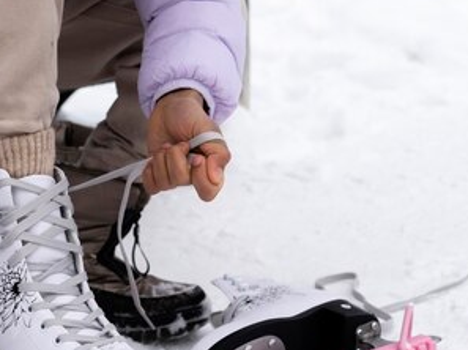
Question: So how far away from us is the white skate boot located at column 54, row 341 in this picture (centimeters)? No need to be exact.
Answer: The camera is 142 cm from the white skate boot located at column 54, row 341.

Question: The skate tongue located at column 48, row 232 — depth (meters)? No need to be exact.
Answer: About 1.46 m from the camera.

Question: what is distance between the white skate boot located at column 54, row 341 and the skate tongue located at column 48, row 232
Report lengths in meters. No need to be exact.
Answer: roughly 0.11 m

